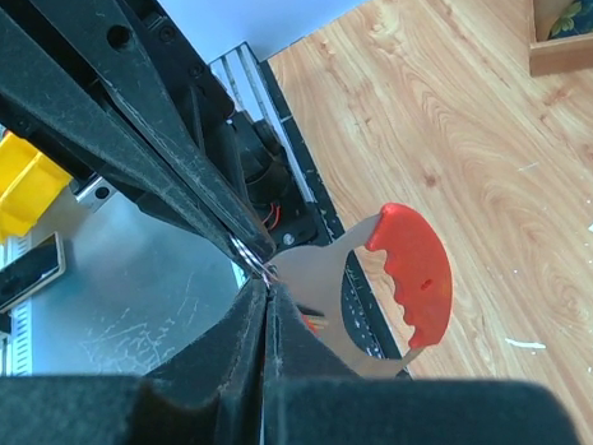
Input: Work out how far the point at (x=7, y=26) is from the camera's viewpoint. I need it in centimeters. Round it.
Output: 14 cm.
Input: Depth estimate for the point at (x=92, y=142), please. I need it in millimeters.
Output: 153 mm.
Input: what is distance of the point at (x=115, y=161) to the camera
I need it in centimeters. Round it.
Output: 15 cm.
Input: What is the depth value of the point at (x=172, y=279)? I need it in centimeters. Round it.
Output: 66 cm.
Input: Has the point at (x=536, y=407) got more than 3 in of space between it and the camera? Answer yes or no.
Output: No.
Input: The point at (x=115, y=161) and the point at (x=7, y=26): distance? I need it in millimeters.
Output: 49 mm.
